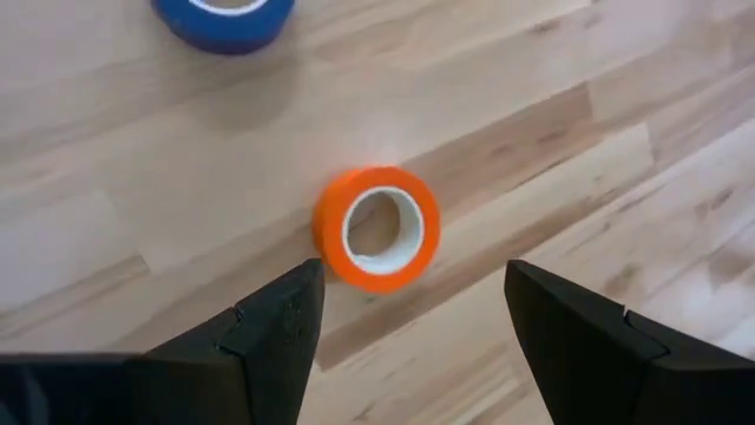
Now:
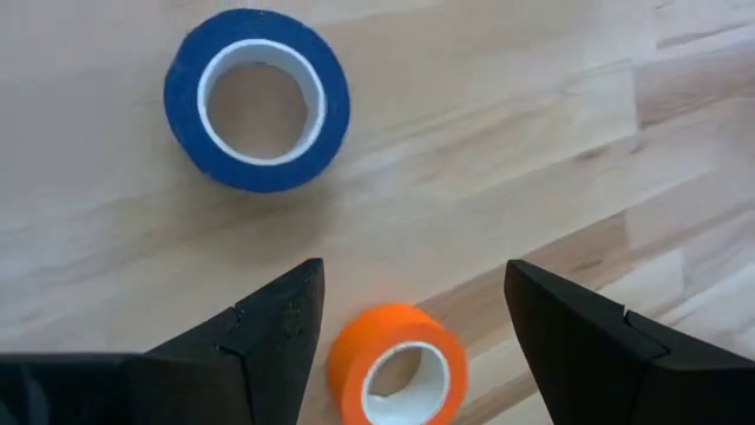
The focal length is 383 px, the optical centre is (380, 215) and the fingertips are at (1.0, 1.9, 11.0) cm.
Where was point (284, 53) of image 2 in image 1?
out of view
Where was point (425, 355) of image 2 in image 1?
[401, 207]
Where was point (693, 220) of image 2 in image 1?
[657, 92]
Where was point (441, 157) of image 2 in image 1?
[399, 27]
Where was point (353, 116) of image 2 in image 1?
out of view
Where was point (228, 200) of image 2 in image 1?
[204, 66]
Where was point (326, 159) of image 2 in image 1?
[284, 12]
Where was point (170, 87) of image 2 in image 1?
out of view
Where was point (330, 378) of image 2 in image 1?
[313, 231]
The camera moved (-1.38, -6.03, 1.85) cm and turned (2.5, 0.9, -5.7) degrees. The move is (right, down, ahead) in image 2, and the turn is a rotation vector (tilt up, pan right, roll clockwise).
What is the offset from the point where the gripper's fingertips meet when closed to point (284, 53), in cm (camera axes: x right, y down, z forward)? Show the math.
In image 1: out of view, so can't triangulate
Depth ~ 13.1 cm
Right of the camera = (x - centre x) * depth / focal length = (284 - 380) * 13.1 / 383 = -3.3 cm
Down from the camera = (y - centre y) * depth / focal length = (53 - 215) * 13.1 / 383 = -5.5 cm
Offset = (right, down, depth) - fingertips = (-3.3, -5.5, 13.1) - (1.0, 1.9, 11.0) = (-4.3, -7.4, 2.1) cm
Between the fingers? no
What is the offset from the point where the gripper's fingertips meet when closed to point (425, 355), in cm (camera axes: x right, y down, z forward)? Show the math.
In image 1: (401, 207)
Lens distortion: small
Corrected for the turn = (401, 207) rotated by (-2.5, -0.9, 5.7) degrees = (395, 226)
Parallax in y = 226 - 355 = -129 px
Pixels from centre = 226 - 215 = 11 px
Depth = (focal length * move down - pixels from centre * move ahead) / parallax = (383 * (-6.03) - 11 * 1.85) / (-129) = (-2309.49 - 20.35) / (-129) = -2329.84 / (-129) = 18.1 cm
Right of the camera = (x - centre x) * depth / focal length = (425 - 380) * 18.1 / 383 = 2.1 cm
Down from the camera = (y - centre y) * depth / focal length = (355 - 215) * 18.1 / 383 = 6.6 cm
Offset = (right, down, depth) - fingertips = (2.1, 6.6, 18.1) - (1.0, 1.9, 11.0) = (1.1, 4.7, 7.1) cm
Between the fingers? no
